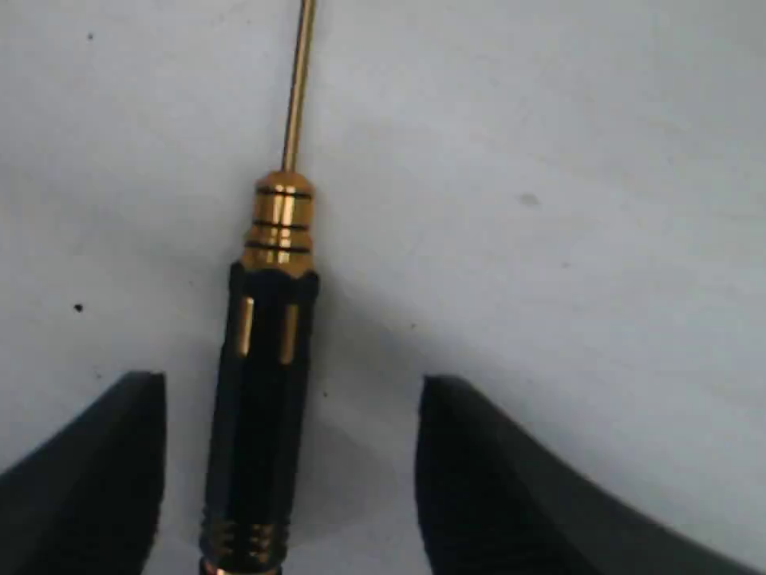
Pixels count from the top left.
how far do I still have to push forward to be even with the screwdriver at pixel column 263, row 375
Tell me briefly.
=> Still 2.0 centimetres.
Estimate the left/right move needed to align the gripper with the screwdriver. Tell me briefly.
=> Best guess: 0.5 centimetres left.
